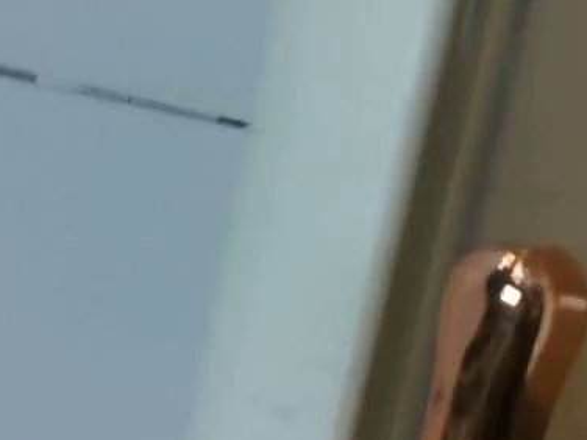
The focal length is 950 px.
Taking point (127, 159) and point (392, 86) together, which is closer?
point (127, 159)

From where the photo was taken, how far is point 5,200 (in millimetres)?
334

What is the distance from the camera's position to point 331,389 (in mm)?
429

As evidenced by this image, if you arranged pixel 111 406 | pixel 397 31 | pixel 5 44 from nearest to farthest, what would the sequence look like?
pixel 5 44 < pixel 111 406 < pixel 397 31

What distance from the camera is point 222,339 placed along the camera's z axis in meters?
0.392

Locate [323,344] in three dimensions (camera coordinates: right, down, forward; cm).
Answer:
(1.4, 5.5, 42.3)

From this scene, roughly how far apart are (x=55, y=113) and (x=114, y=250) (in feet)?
0.184

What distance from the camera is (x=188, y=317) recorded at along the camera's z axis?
0.383 meters

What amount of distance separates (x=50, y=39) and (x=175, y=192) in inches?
2.95

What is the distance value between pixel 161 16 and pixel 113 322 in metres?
0.117

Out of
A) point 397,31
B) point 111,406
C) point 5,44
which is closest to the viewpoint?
point 5,44

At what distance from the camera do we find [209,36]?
371 millimetres

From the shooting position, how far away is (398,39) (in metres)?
0.422

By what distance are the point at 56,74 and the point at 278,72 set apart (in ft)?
0.308

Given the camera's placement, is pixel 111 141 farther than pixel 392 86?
No

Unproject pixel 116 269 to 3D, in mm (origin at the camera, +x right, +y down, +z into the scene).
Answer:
(-68, 19, 363)

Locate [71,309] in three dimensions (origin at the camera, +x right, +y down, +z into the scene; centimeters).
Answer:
(-8.3, 3.4, 35.5)

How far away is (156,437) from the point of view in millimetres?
382

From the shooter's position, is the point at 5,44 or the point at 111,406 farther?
the point at 111,406

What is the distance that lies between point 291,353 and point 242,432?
40mm

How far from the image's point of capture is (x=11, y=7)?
0.327 m

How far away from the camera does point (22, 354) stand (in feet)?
1.135

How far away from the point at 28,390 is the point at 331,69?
17.9 cm
